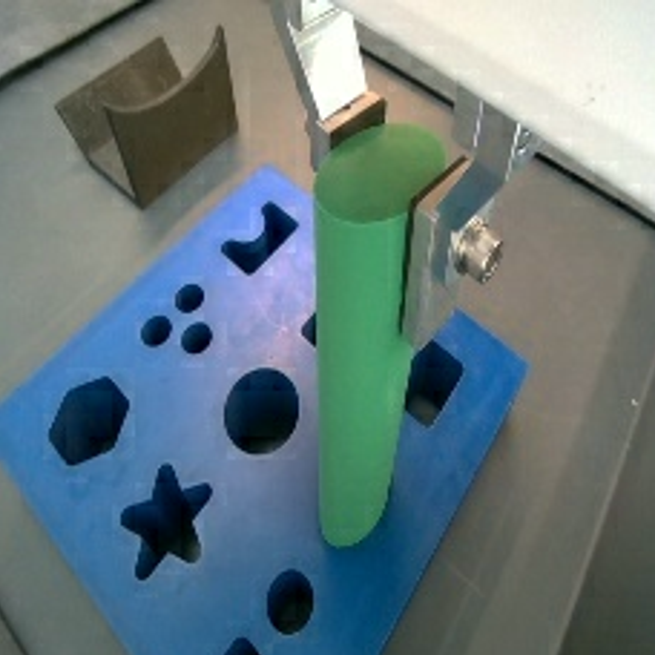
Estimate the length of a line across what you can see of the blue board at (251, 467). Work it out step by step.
True size ≈ 22.9 cm
Opposite edges: (79, 336), (413, 590)
Size in pixels = √((413 - 79)² + (590 - 336)²) = 420 px
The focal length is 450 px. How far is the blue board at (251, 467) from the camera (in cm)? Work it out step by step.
Depth = focal length · true size / size in pixels = 450 · 22.9 / 420 = 24.5 cm
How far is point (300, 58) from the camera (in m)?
0.116
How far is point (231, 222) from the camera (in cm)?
32.4
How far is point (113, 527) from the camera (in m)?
0.228
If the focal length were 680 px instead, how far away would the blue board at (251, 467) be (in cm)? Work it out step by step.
Depth = focal length · true size / size in pixels = 680 · 22.9 / 420 = 37.1 cm
